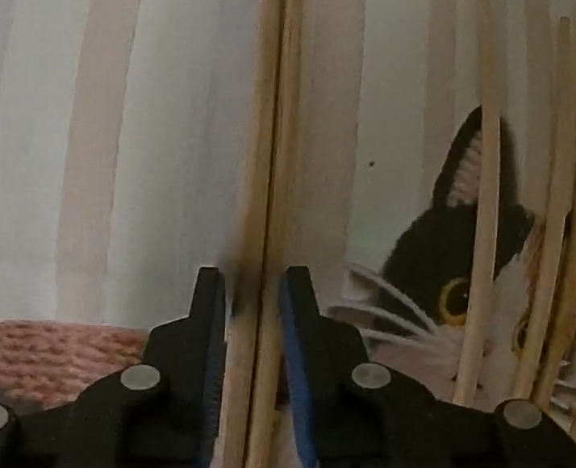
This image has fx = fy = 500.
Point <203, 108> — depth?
Around 11.5 cm
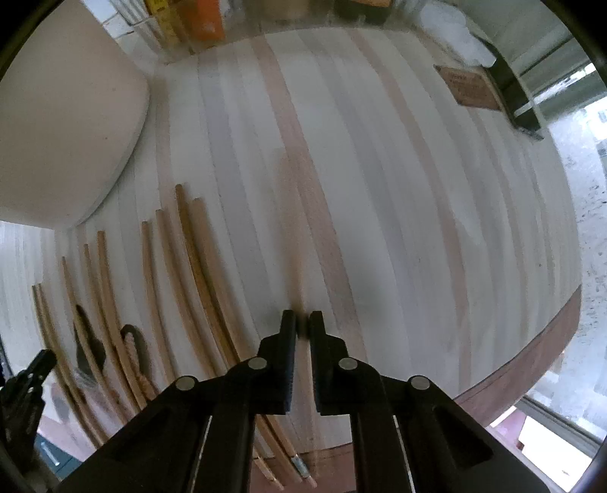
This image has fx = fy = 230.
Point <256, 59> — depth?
Around 11.3 cm
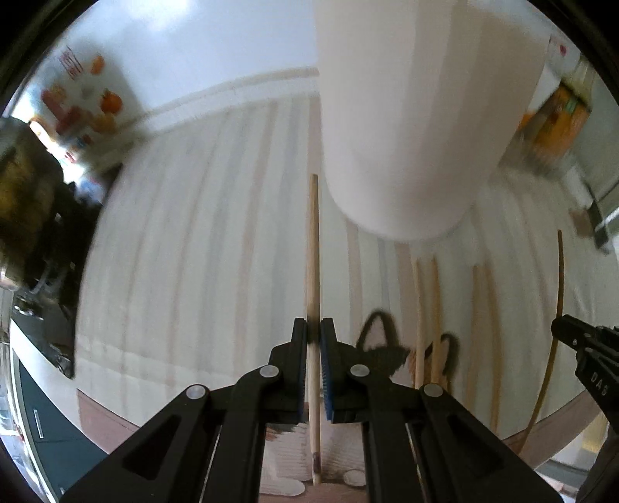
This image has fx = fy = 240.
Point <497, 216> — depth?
Around 20.3 cm
